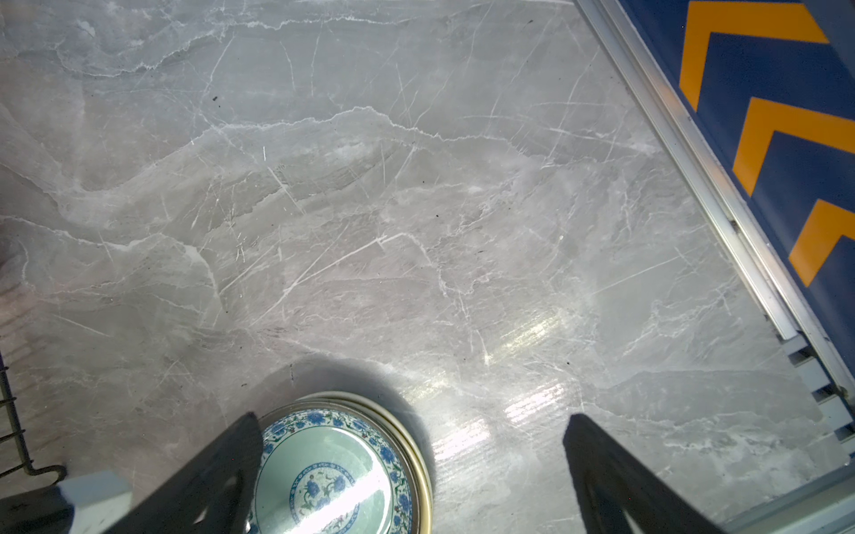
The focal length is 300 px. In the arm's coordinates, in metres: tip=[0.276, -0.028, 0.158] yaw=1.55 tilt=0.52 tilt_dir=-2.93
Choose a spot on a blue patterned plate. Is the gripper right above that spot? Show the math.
Blue patterned plate: at (334, 484)
Going straight down, the gripper lands at: (438, 332)
Error right in the image ~ -0.082 m
Error up in the image ~ -0.111 m
Image right, in the arm's axes = (cos(yaw), sin(yaw)) = (cos(1.55), sin(1.55)) = (0.021, 1.000)
Image up, in the arm's axes = (-sin(yaw), cos(yaw)) = (-1.000, 0.021)
Move = error right * image right + error up * image up = -0.082 * (0.021, 1.000) + (-0.111) * (-1.000, 0.021) = (0.109, -0.084) m
Target = tip + move = (0.276, -0.028) + (0.109, -0.084) = (0.385, -0.112) m
Length of the move = sqrt(0.109**2 + (-0.084)**2) = 0.138 m
Lined up (within 0.02 m)? 0.138 >= 0.02, so no
